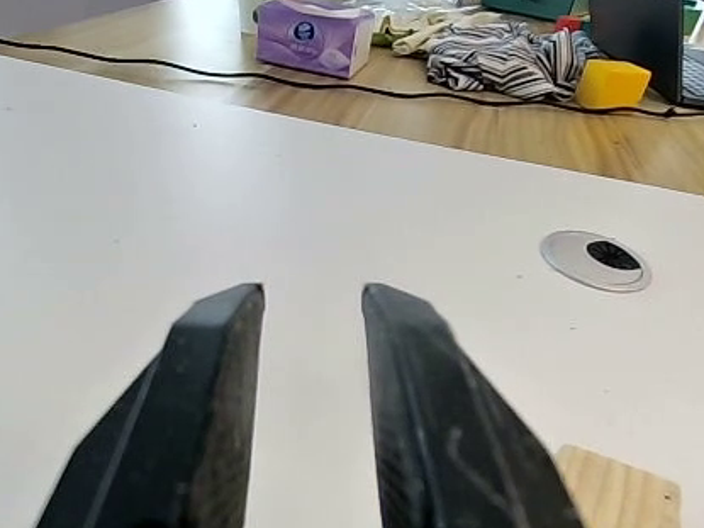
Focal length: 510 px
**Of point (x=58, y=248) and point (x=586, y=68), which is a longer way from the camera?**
Point (x=586, y=68)

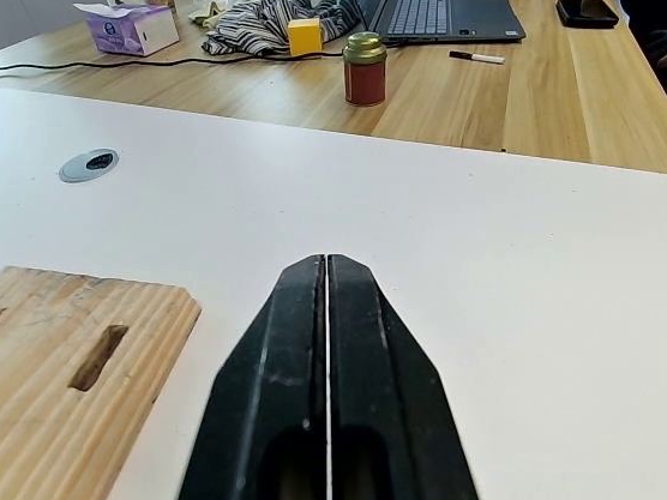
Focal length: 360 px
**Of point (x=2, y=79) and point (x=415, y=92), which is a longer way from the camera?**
Point (x=2, y=79)

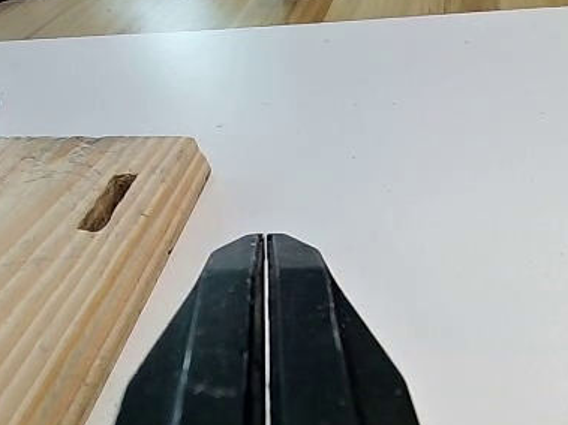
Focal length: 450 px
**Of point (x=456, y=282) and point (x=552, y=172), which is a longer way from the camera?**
Point (x=552, y=172)

